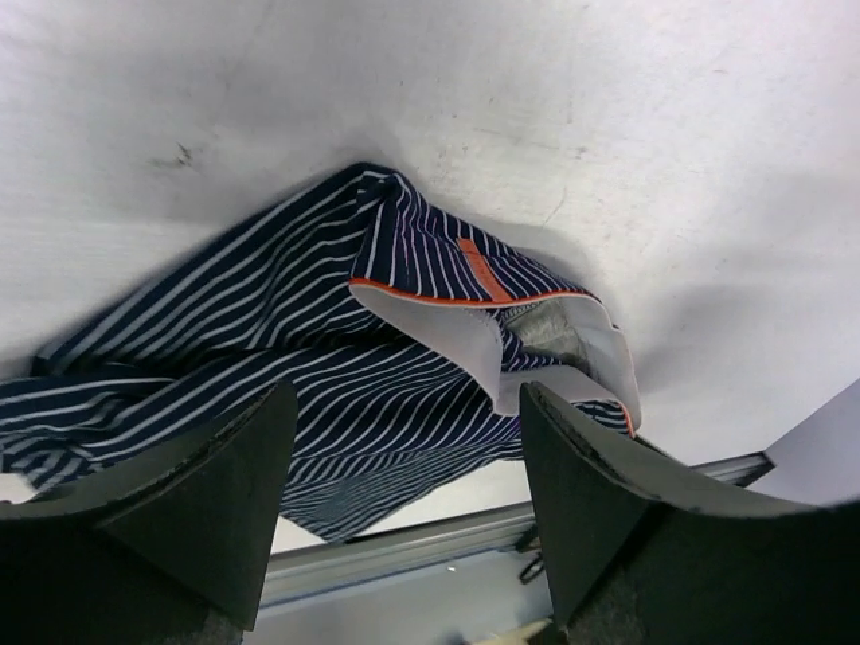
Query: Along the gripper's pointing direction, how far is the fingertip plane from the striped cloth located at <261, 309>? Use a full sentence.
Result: Ignoring sideways offset, the striped cloth located at <261, 309> is ahead of the fingertips along the gripper's axis by 1.7 inches.
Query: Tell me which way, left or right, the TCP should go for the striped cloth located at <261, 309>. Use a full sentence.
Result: To bring the tool in line with the striped cloth located at <261, 309>, nudge it left.
